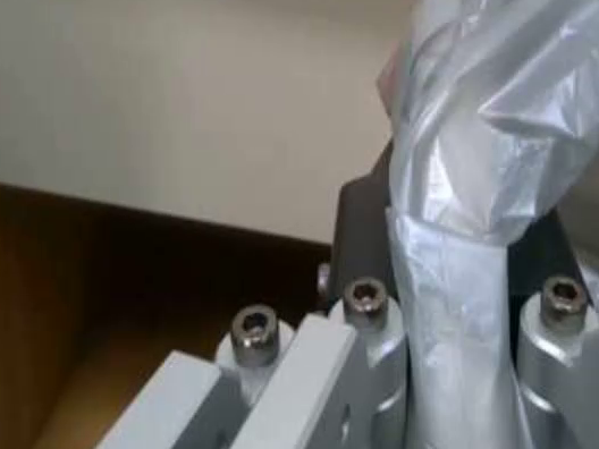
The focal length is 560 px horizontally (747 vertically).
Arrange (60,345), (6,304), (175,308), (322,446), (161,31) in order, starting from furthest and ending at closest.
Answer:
(175,308), (60,345), (6,304), (161,31), (322,446)

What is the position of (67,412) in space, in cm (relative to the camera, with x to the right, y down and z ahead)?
(-19.1, 11.7, 51.0)

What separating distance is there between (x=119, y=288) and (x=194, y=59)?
1.184 feet

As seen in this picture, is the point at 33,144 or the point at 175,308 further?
the point at 175,308

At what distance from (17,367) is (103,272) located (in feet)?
0.506

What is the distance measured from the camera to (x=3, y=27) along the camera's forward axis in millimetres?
296

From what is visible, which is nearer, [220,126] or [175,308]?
[220,126]

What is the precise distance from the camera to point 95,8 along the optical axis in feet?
0.947

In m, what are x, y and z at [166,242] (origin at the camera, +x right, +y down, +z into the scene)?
(-0.150, 0.014, 0.676)

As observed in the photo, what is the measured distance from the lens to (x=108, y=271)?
0.602 meters

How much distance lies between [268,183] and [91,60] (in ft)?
0.338

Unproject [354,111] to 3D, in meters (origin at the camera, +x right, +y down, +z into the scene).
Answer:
(0.031, -0.047, 0.302)

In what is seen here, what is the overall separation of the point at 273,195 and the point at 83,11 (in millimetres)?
121

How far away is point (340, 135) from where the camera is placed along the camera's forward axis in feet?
1.012

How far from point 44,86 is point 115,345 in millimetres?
293

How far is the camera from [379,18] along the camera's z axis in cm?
28.0

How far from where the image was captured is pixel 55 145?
0.320m

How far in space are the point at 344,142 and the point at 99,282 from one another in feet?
1.153

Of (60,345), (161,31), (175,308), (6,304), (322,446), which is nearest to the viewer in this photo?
(322,446)

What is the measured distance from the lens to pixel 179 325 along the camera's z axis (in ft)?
1.937

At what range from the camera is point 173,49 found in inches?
11.60

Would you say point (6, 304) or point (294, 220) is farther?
point (6, 304)

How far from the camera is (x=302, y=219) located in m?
0.331
